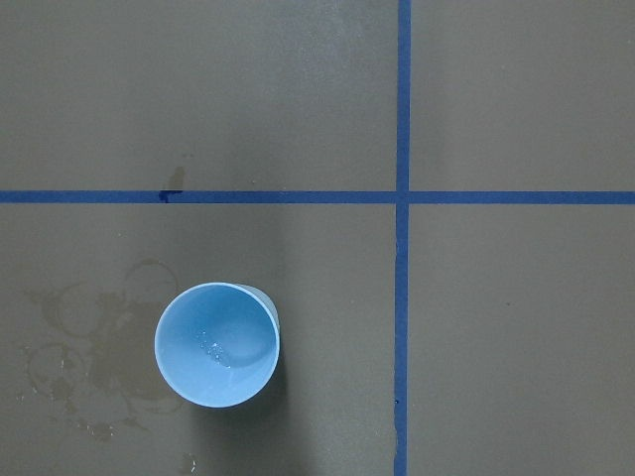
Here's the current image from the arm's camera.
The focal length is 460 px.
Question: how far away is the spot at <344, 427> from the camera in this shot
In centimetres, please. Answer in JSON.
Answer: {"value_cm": 36.4}

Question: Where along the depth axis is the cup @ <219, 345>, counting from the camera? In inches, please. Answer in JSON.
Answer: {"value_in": 14.2}

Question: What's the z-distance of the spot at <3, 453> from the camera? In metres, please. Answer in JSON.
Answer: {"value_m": 0.370}

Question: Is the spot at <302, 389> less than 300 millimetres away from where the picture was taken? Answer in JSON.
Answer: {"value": false}

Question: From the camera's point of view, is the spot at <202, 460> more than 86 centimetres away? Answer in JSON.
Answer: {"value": false}

